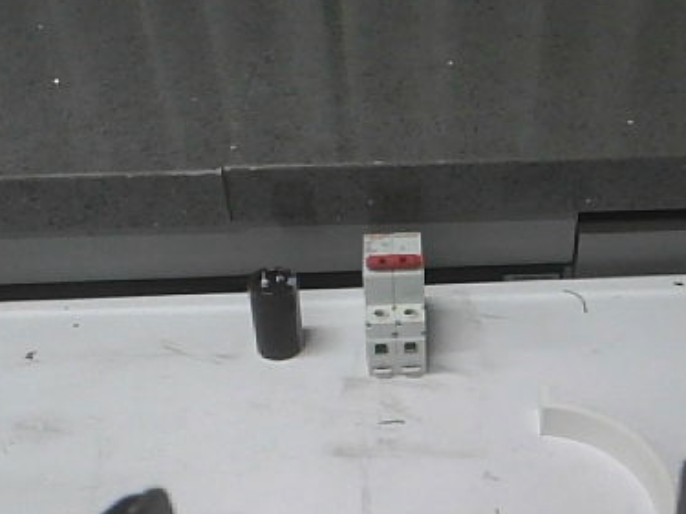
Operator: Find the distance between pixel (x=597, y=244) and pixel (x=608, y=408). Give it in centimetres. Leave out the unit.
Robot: 14.2
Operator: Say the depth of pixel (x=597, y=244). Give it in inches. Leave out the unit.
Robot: 23.8
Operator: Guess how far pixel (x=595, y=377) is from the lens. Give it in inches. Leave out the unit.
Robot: 20.7
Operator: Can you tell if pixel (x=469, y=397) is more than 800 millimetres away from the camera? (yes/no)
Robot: No.
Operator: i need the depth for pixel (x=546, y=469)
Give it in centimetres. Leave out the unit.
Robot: 46.8
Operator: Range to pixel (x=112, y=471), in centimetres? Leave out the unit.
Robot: 49.2
